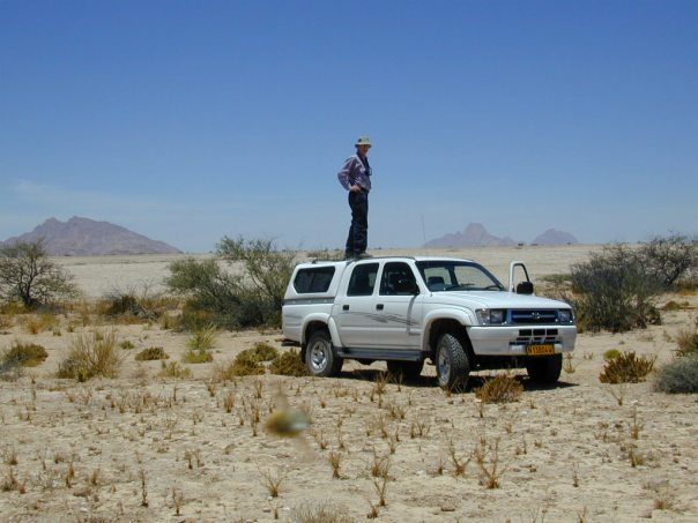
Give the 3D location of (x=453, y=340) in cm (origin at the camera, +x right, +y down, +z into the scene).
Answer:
(139, 105, 1226)

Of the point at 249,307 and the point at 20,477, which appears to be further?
the point at 249,307

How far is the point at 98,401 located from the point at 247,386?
2315 millimetres

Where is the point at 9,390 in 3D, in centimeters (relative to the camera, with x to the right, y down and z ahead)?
(-512, 195, 1389)

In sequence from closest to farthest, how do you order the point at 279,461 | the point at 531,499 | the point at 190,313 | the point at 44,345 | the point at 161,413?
the point at 531,499, the point at 279,461, the point at 161,413, the point at 44,345, the point at 190,313

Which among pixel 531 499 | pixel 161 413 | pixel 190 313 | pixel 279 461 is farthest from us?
pixel 190 313

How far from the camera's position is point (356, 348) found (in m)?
14.2

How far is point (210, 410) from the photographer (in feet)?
37.2

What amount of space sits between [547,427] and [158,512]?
4463 mm

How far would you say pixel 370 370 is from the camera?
16516 mm

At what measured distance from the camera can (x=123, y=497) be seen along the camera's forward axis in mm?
7504

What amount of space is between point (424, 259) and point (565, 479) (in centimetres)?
628

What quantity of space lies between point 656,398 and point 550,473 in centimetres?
383

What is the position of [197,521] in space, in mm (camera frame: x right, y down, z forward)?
(-1123, 1921, 6801)

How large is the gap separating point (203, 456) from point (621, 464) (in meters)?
3.87

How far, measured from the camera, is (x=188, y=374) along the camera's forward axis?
52.2 ft

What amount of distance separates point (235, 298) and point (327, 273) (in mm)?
13418

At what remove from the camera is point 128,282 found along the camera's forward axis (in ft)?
173

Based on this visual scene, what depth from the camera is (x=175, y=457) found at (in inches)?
347

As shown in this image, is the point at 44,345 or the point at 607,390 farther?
the point at 44,345

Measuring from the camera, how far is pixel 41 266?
36312 millimetres

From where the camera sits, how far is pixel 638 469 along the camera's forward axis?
7961mm

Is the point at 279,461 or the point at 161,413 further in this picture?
the point at 161,413
